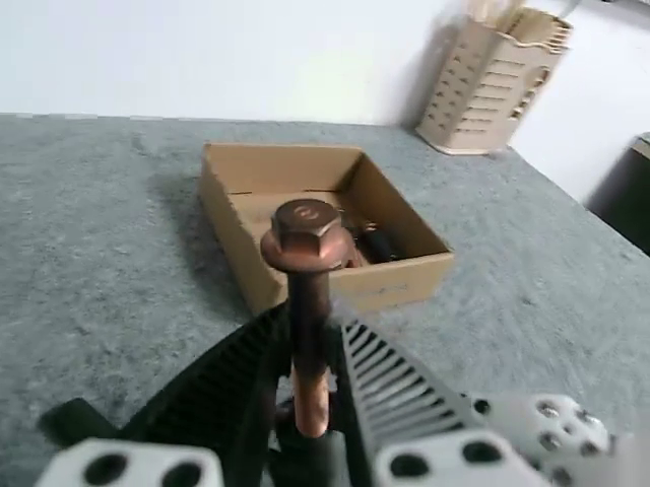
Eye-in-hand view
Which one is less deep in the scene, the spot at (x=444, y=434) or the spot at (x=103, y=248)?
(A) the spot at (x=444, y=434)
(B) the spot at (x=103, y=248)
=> (A) the spot at (x=444, y=434)
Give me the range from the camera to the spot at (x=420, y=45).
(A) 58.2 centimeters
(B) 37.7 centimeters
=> (A) 58.2 centimeters
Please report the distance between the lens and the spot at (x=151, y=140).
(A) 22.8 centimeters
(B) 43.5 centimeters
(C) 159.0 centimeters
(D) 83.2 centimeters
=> (B) 43.5 centimeters
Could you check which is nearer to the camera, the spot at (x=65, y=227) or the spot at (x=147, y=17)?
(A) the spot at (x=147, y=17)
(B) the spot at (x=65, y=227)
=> (B) the spot at (x=65, y=227)
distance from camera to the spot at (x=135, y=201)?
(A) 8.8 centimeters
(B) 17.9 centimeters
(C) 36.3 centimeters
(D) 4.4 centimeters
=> (C) 36.3 centimeters
